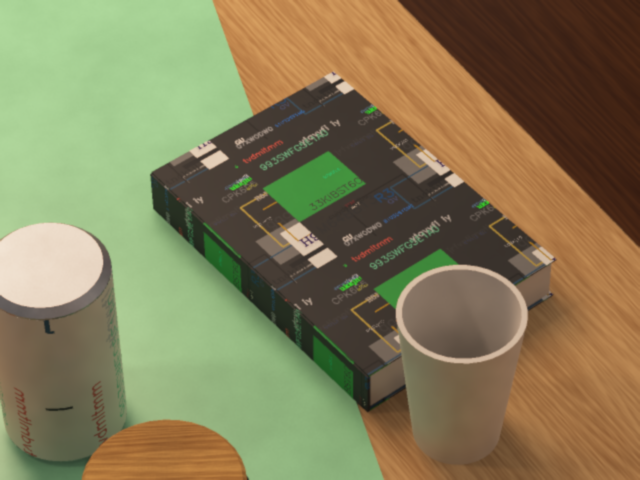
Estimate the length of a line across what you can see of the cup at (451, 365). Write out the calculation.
Real size ~ 6.1 cm
Opposite edges: (404, 372), (518, 356)
Size in the image = sqrt((518 - 404)**2 + (372 - 356)**2) = 115 px
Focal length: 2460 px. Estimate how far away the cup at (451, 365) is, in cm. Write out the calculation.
Distance from the camera = focal length * real size / size in the image = 2460 * 6.1 / 115 = 130.5 cm
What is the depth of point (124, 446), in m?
1.175
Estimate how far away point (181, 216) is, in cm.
140.2
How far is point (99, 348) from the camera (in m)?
1.249
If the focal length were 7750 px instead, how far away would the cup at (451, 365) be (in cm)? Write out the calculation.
Distance from the camera = focal length * real size / size in the image = 7750 * 6.1 / 115 = 411.1 cm
